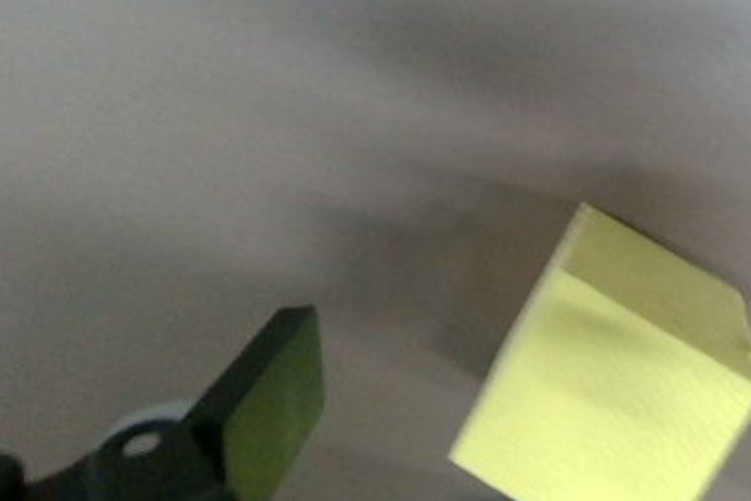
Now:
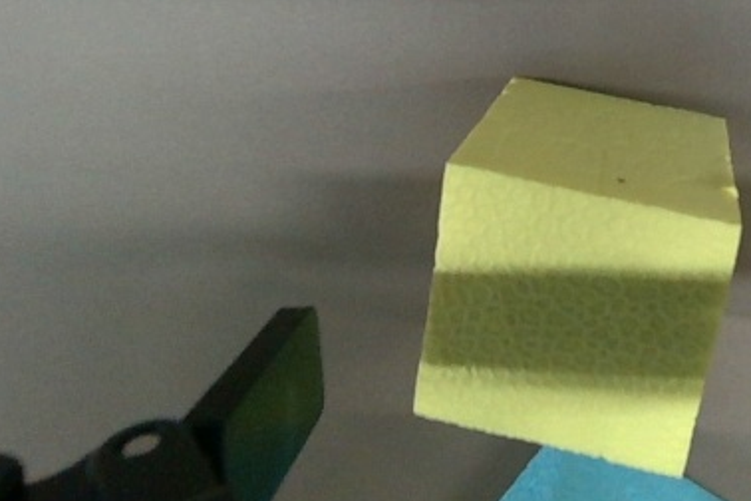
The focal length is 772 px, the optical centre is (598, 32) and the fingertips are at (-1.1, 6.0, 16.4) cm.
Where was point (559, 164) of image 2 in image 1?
[632, 294]
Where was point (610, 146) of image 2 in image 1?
[665, 290]
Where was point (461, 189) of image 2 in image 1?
[562, 292]
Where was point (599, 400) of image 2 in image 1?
[611, 493]
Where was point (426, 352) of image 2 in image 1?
[478, 414]
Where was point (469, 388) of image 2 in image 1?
[508, 454]
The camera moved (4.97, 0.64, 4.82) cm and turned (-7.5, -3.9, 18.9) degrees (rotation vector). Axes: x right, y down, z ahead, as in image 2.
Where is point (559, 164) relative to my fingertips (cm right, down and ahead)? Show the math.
Match in image 1: (632, 294)
Lens distortion: small
With the camera's turn undone = (632, 294) rotated by (7.5, 3.9, -18.9) degrees = (747, 156)
Parallax in x = 747 - 559 = 188 px
Pixels from centre = 747 - 598 = 149 px
Depth = (focal length * move right - pixels from centre * move ahead) / parallax = (772 * 4.97 - 149 * 4.82) / 188 = (3836.84 - 718.18) / 188 = 3118.66 / 188 = 16.6 cm
Right of the camera = (x - centre x) * depth / focal length = (559 - 598) * 16.6 / 772 = -0.8 cm
Down from the camera = (y - centre y) * depth / focal length = (164 - 32) * 16.6 / 772 = 2.8 cm
Offset = (right, down, depth) - fingertips = (-0.8, 2.8, 16.6) - (-1.1, 6.0, 16.4) = (0.3, -3.2, 0.2) cm
If I closed now, would that point be between the fingertips? no
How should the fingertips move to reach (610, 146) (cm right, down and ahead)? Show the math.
Match in image 1: (665, 290)
Lens distortion: small
With the camera's turn undone = (665, 290) rotated by (7.5, 3.9, -18.9) degrees = (777, 143)
Parallax in x = 777 - 610 = 167 px
Pixels from centre = 777 - 598 = 179 px
Depth = (focal length * move right - pixels from centre * move ahead) / parallax = (772 * 4.97 - 179 * 4.82) / 167 = (3836.84 - 862.78) / 167 = 2974.06 / 167 = 17.8 cm
Right of the camera = (x - centre x) * depth / focal length = (610 - 598) * 17.8 / 772 = 0.3 cm
Down from the camera = (y - centre y) * depth / focal length = (146 - 32) * 17.8 / 772 = 2.6 cm
Offset = (right, down, depth) - fingertips = (0.3, 2.6, 17.8) - (-1.1, 6.0, 16.4) = (1.4, -3.4, 1.4) cm
If I closed now, would that point be between the fingertips? no
